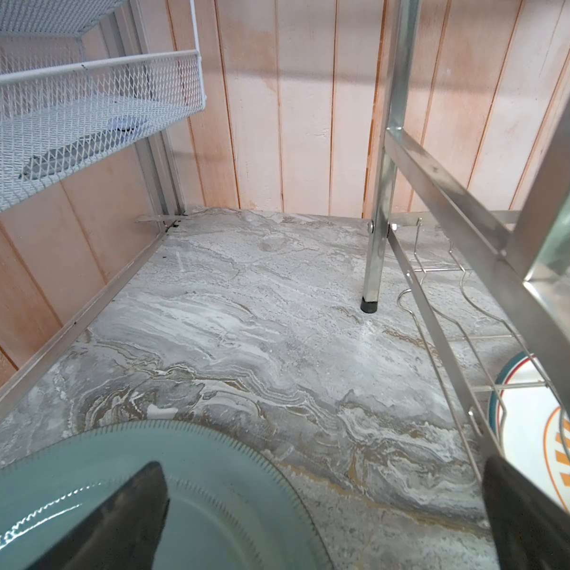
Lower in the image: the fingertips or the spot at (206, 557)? The spot at (206, 557).
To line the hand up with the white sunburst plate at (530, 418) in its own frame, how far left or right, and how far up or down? 145mm right, 89mm down.
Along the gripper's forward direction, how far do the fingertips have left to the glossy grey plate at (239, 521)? Approx. 35mm.
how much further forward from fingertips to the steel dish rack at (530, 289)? Approx. 11mm.
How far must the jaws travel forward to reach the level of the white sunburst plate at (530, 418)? Approx. 101mm.
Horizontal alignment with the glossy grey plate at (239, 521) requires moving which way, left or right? Left.
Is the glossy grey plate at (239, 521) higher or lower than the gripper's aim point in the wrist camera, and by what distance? 86mm down.
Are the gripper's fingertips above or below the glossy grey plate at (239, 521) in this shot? Above.
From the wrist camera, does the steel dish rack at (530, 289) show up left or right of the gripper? Right.
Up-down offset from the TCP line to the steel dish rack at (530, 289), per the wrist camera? 51mm up.
